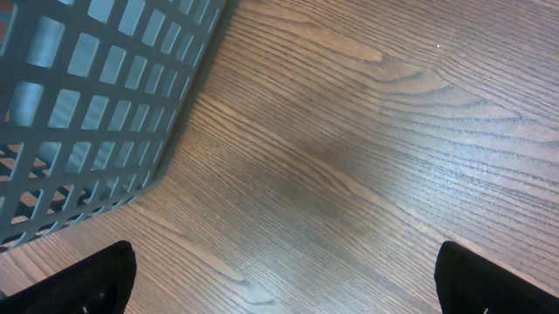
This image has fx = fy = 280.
The distance from the camera to pixel 403,282 is 0.280 m.
Along the camera's viewing axis, pixel 507,43 is 0.253 m out.
Pixel 455,264 is at a depth of 0.077 m.
Pixel 317,53 and pixel 403,282 are 0.249 m apart.
Seen from the camera, pixel 317,53 lies at a depth of 0.298 m.
The vector from pixel 241,153 to pixel 507,43 has a length of 0.278 m.
Of pixel 241,153 and pixel 81,117, the shallower in depth is pixel 81,117.
